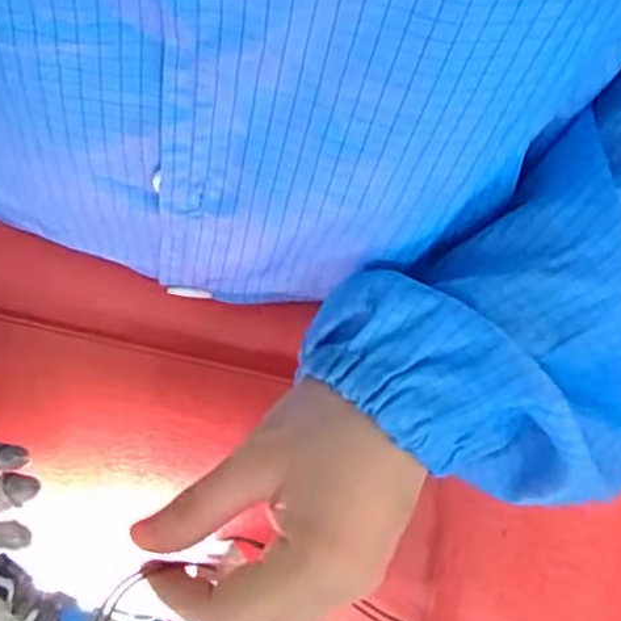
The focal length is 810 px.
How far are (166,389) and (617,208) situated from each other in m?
0.20

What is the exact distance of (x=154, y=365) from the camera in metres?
0.37

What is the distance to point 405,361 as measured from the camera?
0.26 m

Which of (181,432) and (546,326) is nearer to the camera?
(546,326)

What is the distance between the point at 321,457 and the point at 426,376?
4.2 cm

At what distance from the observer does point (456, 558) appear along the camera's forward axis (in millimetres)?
359

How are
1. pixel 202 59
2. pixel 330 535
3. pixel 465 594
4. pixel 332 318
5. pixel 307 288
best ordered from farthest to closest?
1. pixel 465 594
2. pixel 307 288
3. pixel 332 318
4. pixel 330 535
5. pixel 202 59

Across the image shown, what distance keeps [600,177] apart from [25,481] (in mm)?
232

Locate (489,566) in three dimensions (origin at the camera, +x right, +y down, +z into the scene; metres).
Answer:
(0.077, 0.111, 0.360)

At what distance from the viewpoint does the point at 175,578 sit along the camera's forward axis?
0.27m

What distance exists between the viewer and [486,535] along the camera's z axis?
0.36 m

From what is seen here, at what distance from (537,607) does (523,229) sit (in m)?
0.17

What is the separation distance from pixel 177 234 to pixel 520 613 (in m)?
0.22

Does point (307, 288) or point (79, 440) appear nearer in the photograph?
point (307, 288)

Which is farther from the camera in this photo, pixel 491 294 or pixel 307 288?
pixel 307 288

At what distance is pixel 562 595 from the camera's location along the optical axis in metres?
0.35

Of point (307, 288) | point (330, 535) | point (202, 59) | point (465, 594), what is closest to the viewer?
point (202, 59)

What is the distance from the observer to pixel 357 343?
0.27 meters

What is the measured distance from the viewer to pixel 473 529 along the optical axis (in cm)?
36.4

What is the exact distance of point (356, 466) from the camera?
0.849ft

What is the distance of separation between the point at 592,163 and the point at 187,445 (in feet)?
0.66

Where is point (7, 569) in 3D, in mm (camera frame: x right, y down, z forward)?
(-109, 93, 280)

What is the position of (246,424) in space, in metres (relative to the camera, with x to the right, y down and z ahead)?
(-0.029, 0.051, 0.363)
